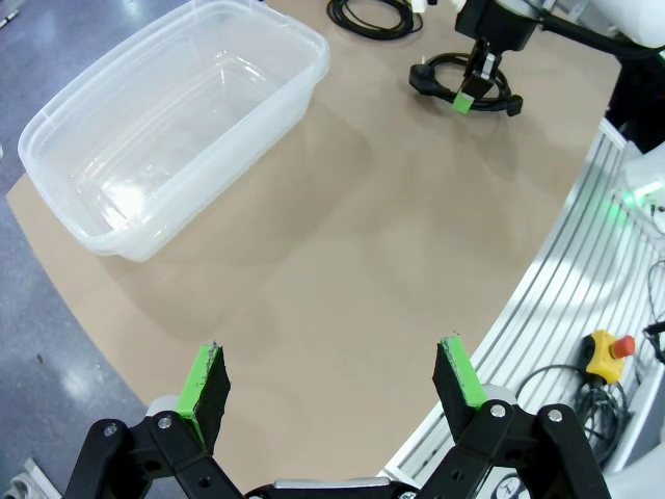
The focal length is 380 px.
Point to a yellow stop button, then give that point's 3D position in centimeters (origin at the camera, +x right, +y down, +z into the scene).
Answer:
(605,352), at (48.1, 17.1, 52.1)

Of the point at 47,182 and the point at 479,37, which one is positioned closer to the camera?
the point at 47,182

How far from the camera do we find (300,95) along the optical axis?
37.8cm

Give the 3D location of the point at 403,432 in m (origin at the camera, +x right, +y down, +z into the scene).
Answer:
(0.078, 0.191, 0.370)

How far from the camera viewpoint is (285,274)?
1.336ft

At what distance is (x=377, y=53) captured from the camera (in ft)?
1.739

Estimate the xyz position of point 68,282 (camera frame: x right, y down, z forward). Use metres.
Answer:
(-0.312, 0.032, 0.370)

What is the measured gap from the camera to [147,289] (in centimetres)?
38.2

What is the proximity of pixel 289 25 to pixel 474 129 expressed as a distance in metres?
0.300

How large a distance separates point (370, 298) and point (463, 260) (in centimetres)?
12.9

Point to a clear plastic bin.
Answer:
(301, 98)

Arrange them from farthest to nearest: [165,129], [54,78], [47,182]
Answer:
1. [54,78]
2. [165,129]
3. [47,182]

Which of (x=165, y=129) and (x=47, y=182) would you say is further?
(x=165, y=129)

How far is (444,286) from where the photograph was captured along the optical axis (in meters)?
0.426

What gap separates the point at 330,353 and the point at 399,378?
8.0cm

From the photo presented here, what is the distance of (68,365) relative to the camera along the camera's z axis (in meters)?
1.112

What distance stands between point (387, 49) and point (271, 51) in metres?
0.209

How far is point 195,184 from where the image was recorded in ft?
1.102

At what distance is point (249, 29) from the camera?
417 millimetres
